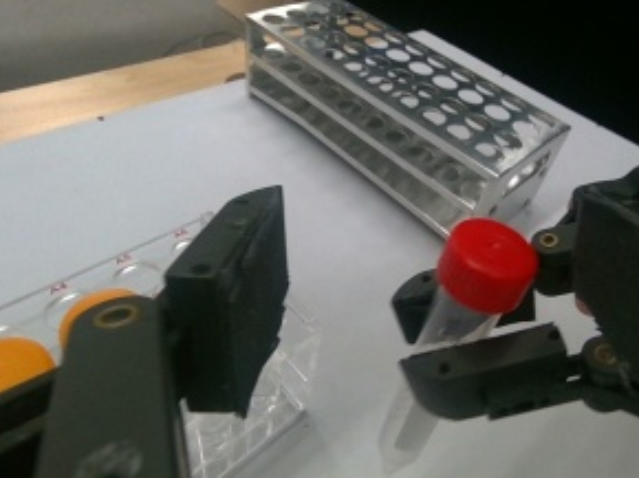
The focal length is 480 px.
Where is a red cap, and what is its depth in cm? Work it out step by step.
Pixel: (485, 269)
Endpoints: (445, 245), (527, 286)
Size in the image = sqrt((527 - 445)^2 + (286 - 245)^2) = 92 px
Physical size ≈ 2.0 cm
Distance from the camera = focal length * physical size / size in the image = 480 * 2.0 / 92 = 10.4 cm
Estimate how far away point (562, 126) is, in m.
0.34
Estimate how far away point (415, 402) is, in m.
0.14
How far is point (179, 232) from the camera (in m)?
0.21
